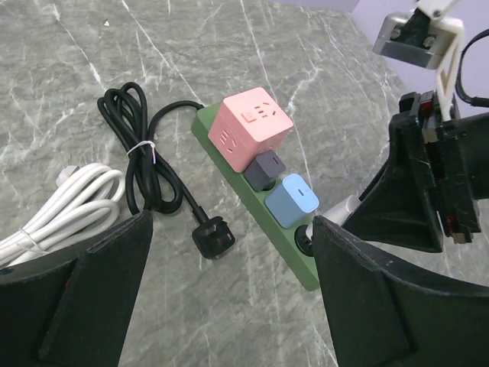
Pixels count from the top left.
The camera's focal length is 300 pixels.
- If I nudge the black plug near column 212, row 237 closer to the green power strip near column 302, row 265, which way does it travel in the photo, right or left?
= right
- Two boxes are each made to snugly fit one item, the pink cube near column 250, row 126 or the black plug near column 212, row 237. Which box is made for the pink cube near column 250, row 126, the bigger box or the smaller box?
= the bigger box
- Making a two-panel strip of the black plug near column 212, row 237 and the green power strip near column 302, row 265 arranged as they are in the photo, which panel goes on the left, the green power strip near column 302, row 265 or the black plug near column 212, row 237?
= the black plug
- A horizontal line sweeps up the photo from the bottom edge. Which of the pink cube near column 250, row 126 or the green power strip near column 302, row 265 does it touch first?
= the green power strip
